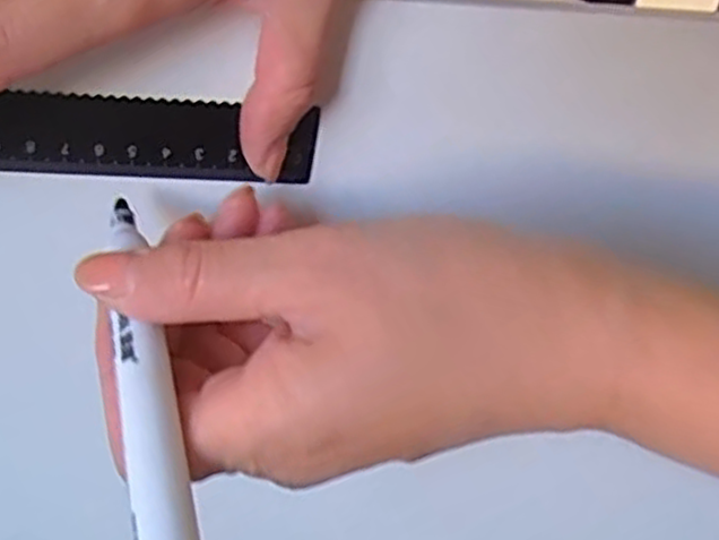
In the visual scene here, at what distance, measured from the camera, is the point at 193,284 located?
0.611 ft

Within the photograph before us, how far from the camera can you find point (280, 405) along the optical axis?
0.578 ft

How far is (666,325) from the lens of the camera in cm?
18.1

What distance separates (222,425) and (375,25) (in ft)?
0.404

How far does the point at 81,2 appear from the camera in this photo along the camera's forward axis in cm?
18.6

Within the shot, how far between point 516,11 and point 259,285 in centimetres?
12.2

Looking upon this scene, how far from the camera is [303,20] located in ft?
0.709

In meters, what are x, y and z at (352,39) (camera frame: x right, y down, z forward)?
(-0.003, -0.065, 0.238)

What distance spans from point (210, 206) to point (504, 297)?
10.7 cm

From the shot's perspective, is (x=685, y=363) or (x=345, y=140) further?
(x=345, y=140)

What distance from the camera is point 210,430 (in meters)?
0.181

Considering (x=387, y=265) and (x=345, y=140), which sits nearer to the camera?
(x=387, y=265)

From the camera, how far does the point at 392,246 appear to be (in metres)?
0.184

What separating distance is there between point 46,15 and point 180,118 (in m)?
0.058

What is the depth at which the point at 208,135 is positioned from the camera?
9.46 inches

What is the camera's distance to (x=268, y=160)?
0.235m

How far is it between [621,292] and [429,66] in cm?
9.8

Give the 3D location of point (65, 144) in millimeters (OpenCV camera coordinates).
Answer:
(-86, -37, 229)

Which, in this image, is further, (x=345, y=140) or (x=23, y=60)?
(x=345, y=140)

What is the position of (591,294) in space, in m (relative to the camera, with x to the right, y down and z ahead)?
(0.046, 0.005, 0.183)

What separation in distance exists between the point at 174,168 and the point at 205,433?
0.302ft
